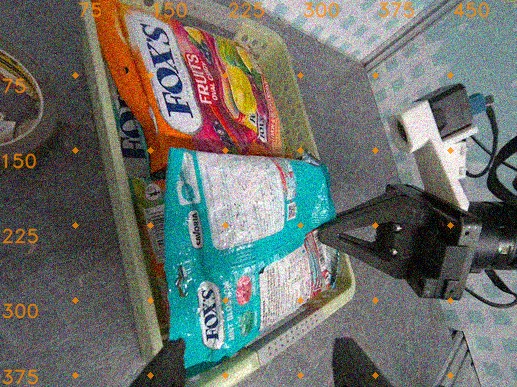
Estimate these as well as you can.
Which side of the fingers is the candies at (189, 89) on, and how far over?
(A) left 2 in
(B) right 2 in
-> A
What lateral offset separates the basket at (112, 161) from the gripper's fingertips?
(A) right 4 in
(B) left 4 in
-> B
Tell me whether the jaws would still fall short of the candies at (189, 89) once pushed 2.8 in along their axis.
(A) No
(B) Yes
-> B
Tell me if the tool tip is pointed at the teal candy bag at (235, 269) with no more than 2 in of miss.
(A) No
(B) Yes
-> B
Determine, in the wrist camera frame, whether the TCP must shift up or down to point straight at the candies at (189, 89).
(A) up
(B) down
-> A
